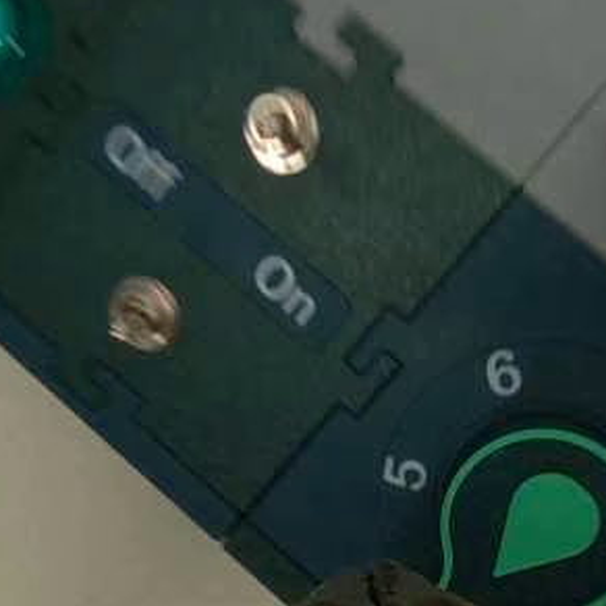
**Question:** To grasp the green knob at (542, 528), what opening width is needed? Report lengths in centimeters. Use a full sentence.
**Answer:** From the image, the width of the green knob at (542, 528) is estimated at 2.0 cm.

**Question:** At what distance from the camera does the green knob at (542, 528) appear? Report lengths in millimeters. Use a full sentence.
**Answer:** Seen from the camera, the green knob at (542, 528) lies at a depth of 183 mm.

